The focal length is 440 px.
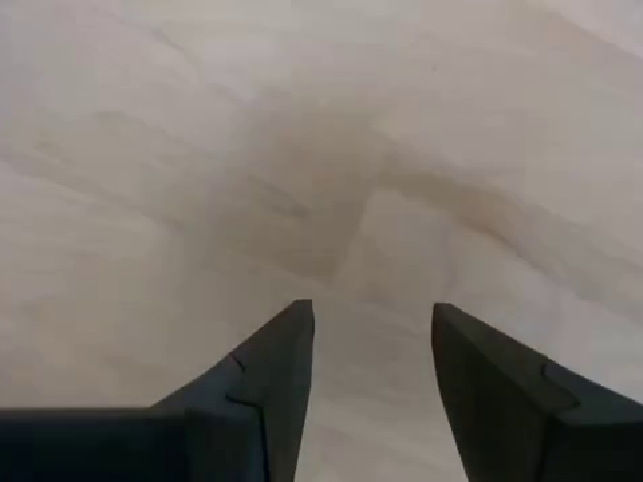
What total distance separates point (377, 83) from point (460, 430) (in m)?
0.09

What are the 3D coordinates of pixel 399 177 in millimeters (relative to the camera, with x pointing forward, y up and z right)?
(119, 17, 22)

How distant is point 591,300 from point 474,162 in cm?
5.7

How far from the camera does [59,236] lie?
12.5 centimetres

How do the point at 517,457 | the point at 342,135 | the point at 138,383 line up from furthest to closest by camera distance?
1. the point at 138,383
2. the point at 342,135
3. the point at 517,457

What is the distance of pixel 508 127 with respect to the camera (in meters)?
0.12

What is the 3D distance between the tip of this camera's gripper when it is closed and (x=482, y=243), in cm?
4.0

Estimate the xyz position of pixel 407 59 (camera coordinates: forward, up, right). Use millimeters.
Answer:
(111, 47, 22)

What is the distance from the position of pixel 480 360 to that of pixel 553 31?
0.09m

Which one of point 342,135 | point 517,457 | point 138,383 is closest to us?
point 517,457

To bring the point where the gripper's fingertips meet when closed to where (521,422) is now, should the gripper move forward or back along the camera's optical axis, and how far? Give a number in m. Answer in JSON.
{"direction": "back", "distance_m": 0.044}

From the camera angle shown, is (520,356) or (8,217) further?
(8,217)

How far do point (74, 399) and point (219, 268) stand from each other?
0.214ft

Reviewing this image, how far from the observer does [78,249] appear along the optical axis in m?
0.13

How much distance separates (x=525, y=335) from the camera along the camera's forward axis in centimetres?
13.1

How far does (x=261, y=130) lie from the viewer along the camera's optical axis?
0.12m

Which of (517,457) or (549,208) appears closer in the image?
(517,457)

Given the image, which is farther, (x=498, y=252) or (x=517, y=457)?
(x=498, y=252)

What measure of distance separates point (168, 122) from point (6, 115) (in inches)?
1.67

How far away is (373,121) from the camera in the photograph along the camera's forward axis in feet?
0.38

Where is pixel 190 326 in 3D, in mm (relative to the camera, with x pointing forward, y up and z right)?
(131, -25, -39)

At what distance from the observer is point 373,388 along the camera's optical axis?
0.447 feet

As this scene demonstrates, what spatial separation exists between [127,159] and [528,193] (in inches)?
4.35

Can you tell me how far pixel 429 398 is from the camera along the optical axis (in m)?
0.14

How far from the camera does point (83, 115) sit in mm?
116

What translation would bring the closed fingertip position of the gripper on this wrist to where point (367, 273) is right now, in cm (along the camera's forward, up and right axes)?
(1.8, 0.9, -0.1)

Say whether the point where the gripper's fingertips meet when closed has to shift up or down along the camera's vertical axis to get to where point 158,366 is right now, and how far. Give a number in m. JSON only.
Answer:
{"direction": "down", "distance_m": 0.019}
